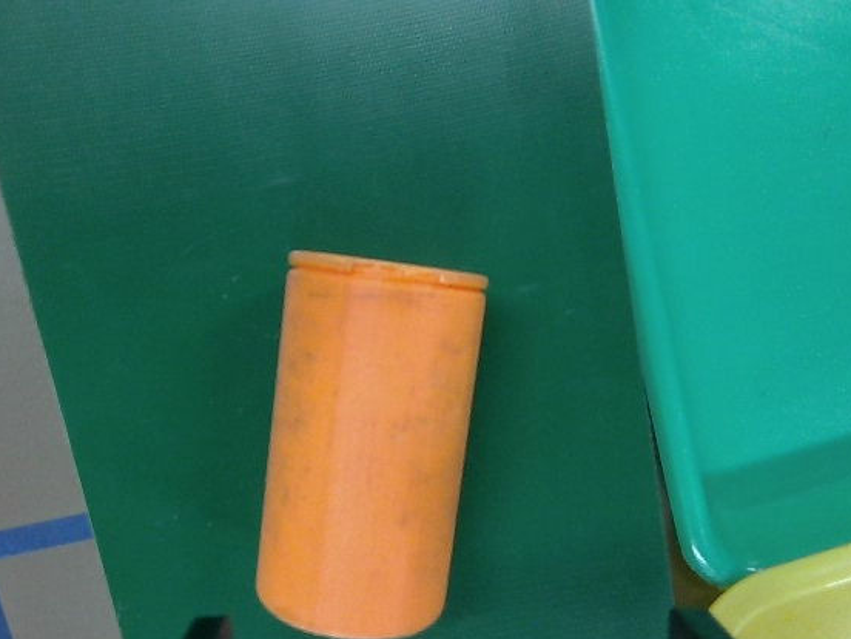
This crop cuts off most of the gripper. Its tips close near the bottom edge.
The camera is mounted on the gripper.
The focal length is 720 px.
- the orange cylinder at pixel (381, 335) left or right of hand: left
